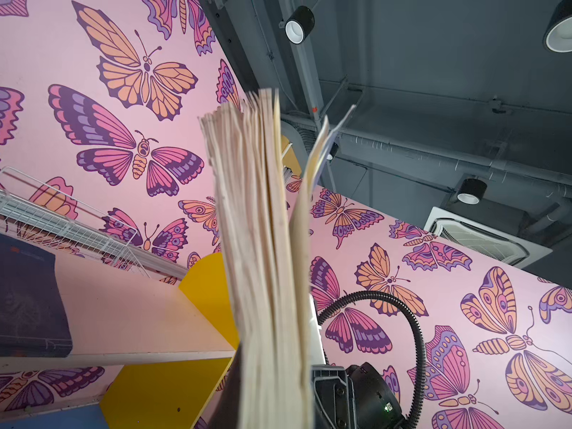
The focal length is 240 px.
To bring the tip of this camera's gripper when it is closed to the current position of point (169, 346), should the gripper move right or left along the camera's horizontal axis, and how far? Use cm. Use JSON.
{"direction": "left", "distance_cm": 14.4}

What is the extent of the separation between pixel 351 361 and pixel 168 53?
2.886ft

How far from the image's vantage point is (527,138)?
2.293 m

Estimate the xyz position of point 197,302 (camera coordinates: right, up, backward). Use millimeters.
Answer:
(-192, -176, -507)

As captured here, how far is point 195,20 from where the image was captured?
0.541 metres

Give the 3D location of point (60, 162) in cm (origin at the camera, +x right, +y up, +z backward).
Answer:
(-43.8, 9.4, -42.9)

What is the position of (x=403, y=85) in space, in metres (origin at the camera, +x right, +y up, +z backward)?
(1.255, 1.310, -2.693)

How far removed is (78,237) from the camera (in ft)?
1.532

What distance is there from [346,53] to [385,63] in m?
0.453

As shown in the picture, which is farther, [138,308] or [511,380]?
[511,380]

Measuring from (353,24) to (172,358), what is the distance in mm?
3002

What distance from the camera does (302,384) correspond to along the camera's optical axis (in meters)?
0.066

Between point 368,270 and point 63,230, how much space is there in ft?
2.624

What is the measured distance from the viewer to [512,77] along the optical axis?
2.094m

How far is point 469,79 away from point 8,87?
2.996 metres

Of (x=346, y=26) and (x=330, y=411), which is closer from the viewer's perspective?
(x=330, y=411)

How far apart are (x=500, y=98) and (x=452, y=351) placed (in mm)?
2525

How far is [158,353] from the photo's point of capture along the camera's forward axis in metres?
0.277

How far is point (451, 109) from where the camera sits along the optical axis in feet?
8.475

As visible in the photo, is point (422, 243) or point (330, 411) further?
point (422, 243)

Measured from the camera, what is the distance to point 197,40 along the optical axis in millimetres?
562

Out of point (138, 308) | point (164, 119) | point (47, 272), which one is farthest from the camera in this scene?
point (164, 119)

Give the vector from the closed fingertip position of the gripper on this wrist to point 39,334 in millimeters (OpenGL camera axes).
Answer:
(-183, -39, -78)

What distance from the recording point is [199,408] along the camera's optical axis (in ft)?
1.382

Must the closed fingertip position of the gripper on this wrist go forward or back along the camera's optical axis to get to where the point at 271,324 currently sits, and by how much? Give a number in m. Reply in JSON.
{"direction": "back", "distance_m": 0.024}

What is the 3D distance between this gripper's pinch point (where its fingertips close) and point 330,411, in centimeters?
15.8

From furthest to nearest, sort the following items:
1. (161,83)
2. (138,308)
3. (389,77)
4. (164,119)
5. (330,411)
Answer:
(389,77) > (164,119) > (161,83) > (138,308) > (330,411)
